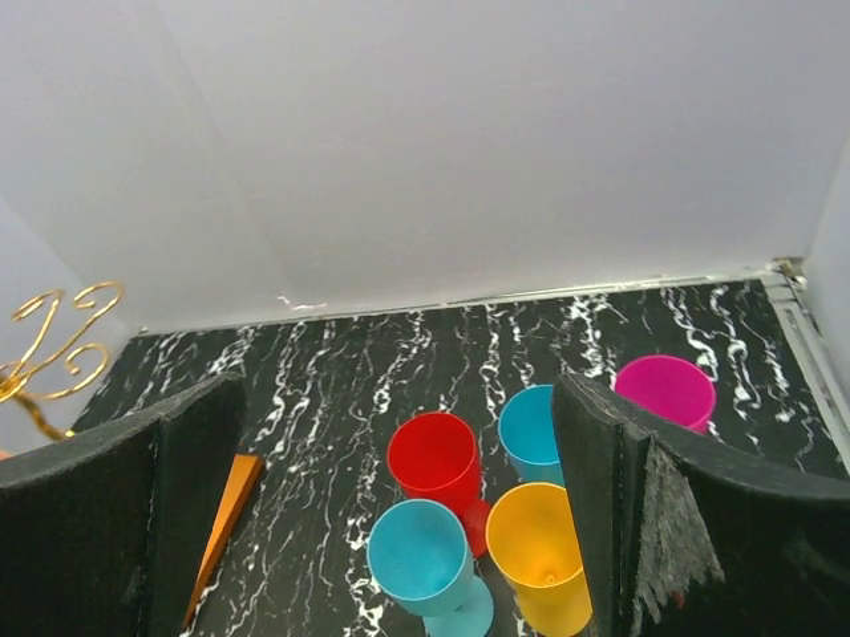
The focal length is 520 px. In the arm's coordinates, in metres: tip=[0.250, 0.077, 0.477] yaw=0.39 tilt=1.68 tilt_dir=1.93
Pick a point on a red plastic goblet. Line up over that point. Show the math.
Red plastic goblet: pixel (432, 454)
Spot straight below the gripper: below the image
Error right in the image ≈ -0.075 m
Error up in the image ≈ 0.195 m
Image right, in the arm's axes = (cos(yaw), sin(yaw)) = (cos(0.39), sin(0.39)) = (0.925, 0.380)
Image up, in the arm's axes = (-sin(yaw), cos(yaw)) = (-0.380, 0.925)
Move = error right × image right + error up × image up = -0.075 × (0.925, 0.380) + 0.195 × (-0.380, 0.925) = (-0.143, 0.152) m
Target = tip + move = (0.250, 0.077) + (-0.143, 0.152) = (0.107, 0.229) m
Distance to move = √((-0.143)² + 0.152²) = 0.209 m
Lined up before the move (within 0.02 m)? 0.209 ≥ 0.02, so no
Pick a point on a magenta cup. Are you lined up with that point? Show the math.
Magenta cup: pixel (668, 385)
Spot straight below the gripper: below the image
Error right in the image ≈ 0.158 m
Error up in the image ≈ 0.204 m
Image right, in the arm's axes = (cos(yaw), sin(yaw)) = (cos(0.39), sin(0.39)) = (0.925, 0.380)
Image up, in the arm's axes = (-sin(yaw), cos(yaw)) = (-0.380, 0.925)
Move = error right × image right + error up × image up = 0.158 × (0.925, 0.380) + 0.204 × (-0.380, 0.925) = (0.069, 0.249) m
Target = tip + move = (0.250, 0.077) + (0.069, 0.249) = (0.319, 0.326) m
Distance to move = √(0.069² + 0.249²) = 0.258 m
Lined up (within 0.02 m)? 0.258 ≥ 0.02, so no
